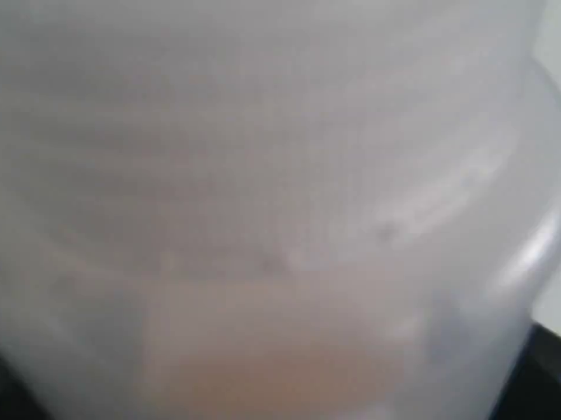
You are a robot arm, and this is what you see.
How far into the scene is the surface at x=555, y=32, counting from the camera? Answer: 394 millimeters.
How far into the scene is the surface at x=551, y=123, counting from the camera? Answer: 353 millimeters.
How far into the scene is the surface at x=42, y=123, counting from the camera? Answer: 285 millimeters.
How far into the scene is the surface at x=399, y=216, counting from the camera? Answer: 301 millimeters.
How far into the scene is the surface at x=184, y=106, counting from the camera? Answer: 279 millimeters.
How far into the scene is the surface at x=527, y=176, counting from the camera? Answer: 331 millimeters.
